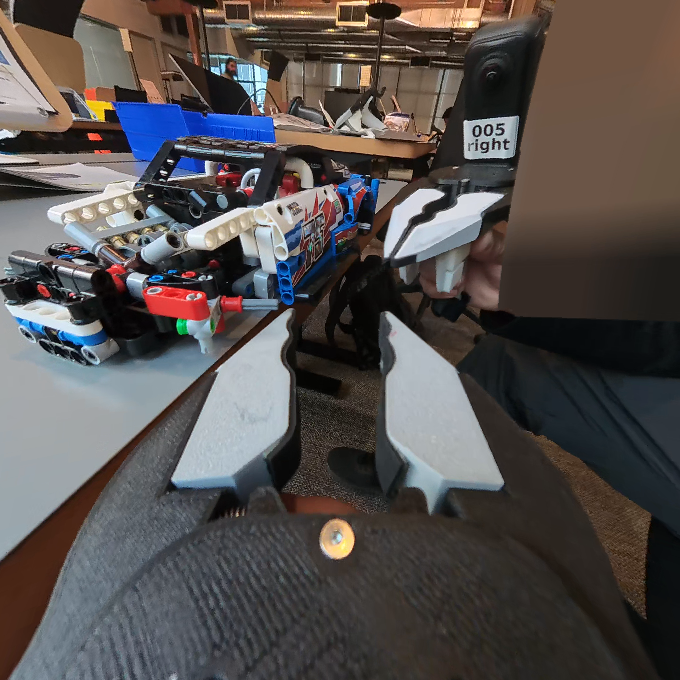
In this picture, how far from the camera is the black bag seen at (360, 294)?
0.924m
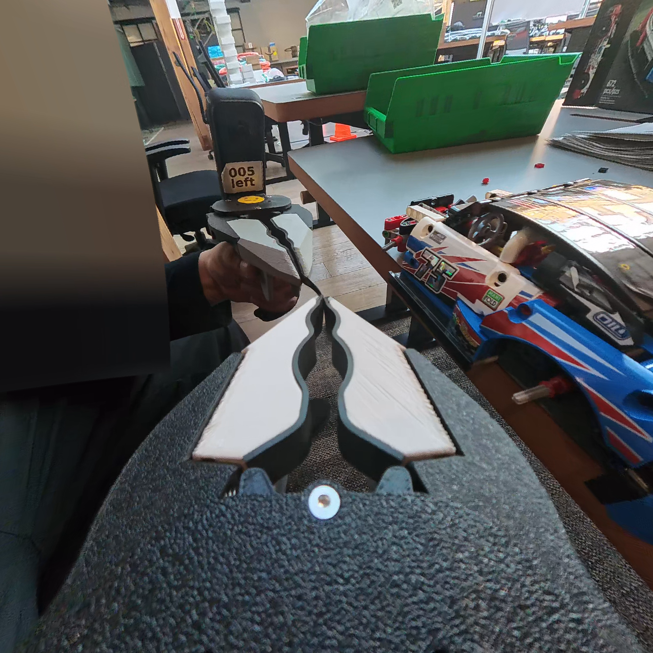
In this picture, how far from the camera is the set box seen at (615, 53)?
0.536m
